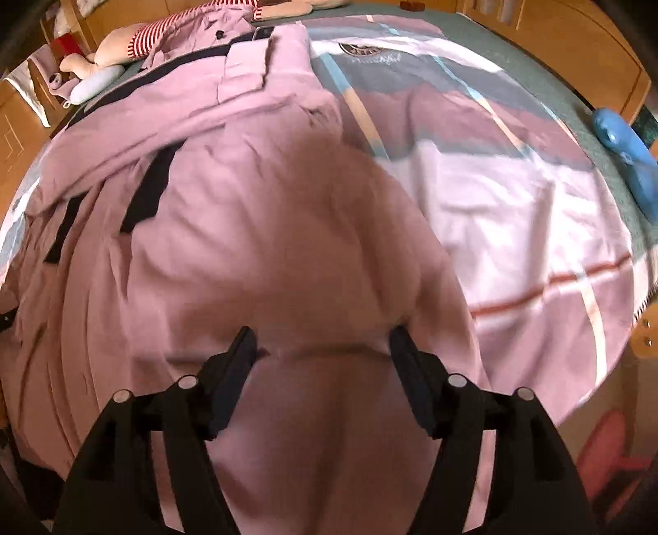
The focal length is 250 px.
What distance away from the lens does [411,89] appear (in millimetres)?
250

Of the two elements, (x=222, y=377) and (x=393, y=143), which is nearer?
(x=222, y=377)

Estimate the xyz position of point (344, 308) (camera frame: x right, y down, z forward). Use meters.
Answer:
(0.009, 0.019, 0.122)

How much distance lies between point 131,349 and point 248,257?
0.097 meters

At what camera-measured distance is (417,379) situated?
0.262 feet

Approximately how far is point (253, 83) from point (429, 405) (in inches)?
11.19

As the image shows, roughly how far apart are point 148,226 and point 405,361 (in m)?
0.180

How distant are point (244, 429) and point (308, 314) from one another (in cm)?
6.8

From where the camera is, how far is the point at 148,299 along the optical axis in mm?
124

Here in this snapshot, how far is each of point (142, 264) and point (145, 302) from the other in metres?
0.026

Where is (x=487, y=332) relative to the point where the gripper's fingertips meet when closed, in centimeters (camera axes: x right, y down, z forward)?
(10.3, 0.4, 0.5)

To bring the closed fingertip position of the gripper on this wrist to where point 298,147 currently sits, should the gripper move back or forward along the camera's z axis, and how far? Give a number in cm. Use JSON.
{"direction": "forward", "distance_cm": 3.7}

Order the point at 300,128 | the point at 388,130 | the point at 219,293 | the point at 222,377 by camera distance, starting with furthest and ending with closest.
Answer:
the point at 388,130, the point at 300,128, the point at 219,293, the point at 222,377

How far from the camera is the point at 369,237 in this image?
13.7 cm

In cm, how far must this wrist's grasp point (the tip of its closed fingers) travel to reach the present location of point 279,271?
4.3

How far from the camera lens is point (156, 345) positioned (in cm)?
11.7

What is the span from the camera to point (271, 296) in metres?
0.126

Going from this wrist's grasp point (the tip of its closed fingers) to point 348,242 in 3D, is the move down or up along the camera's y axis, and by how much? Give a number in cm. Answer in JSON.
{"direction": "up", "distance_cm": 5.1}

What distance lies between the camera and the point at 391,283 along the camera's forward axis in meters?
0.125

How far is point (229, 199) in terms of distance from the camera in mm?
151

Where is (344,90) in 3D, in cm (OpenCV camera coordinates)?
(2.4, -21.5, 25.0)

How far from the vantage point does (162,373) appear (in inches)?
4.42

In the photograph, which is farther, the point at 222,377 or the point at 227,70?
the point at 227,70

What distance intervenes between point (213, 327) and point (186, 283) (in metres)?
0.031

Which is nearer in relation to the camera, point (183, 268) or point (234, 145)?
point (183, 268)

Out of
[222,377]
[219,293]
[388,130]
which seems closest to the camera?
[222,377]

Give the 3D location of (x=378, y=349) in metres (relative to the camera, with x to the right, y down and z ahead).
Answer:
(0.026, 0.039, 0.118)
